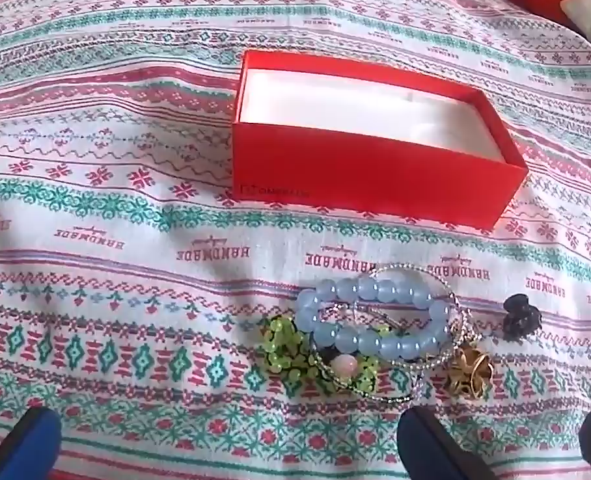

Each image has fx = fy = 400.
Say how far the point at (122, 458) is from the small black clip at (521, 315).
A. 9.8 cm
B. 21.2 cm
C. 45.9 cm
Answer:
B.
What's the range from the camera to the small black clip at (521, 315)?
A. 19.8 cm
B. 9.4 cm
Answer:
A.
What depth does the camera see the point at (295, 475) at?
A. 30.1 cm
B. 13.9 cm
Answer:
B.
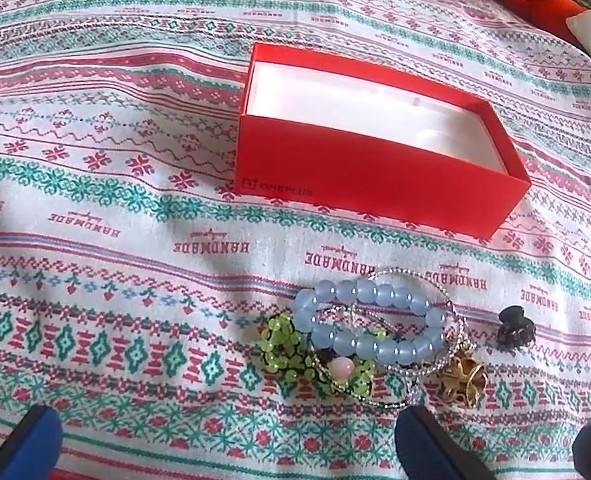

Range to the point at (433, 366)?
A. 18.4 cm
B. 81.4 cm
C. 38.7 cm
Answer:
A.
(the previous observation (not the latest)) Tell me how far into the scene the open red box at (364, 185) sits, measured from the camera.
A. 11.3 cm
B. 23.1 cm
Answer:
B.
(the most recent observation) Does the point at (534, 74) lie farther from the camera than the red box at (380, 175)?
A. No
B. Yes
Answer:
B.
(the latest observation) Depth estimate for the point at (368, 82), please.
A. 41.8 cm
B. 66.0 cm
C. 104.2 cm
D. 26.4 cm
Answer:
D.
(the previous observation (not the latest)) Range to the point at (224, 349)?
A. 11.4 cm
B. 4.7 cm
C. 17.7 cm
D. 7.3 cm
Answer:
C.
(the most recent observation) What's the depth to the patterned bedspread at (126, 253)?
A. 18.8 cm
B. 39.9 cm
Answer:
A.
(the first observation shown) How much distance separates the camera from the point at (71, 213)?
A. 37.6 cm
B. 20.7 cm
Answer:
B.
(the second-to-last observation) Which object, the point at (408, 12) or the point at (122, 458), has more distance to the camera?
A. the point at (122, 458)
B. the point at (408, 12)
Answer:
B.
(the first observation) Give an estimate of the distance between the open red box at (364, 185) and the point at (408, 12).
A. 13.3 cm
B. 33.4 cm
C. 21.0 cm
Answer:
B.
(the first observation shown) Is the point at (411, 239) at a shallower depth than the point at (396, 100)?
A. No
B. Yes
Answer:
B.
